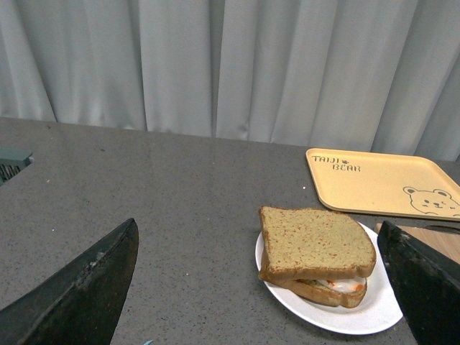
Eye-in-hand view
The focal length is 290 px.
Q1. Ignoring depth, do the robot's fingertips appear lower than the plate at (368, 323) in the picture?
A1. no

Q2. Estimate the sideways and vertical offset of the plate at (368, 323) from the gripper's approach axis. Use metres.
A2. 0.150 right; 0.243 down

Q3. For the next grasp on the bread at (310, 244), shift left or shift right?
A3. right

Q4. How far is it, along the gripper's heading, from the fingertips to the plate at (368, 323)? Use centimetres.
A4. 12.0

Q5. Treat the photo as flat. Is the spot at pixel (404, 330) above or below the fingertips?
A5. below

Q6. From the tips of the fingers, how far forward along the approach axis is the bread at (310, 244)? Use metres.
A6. 0.194

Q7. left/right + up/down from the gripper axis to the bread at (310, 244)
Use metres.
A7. 0.094 right; 0.190 down

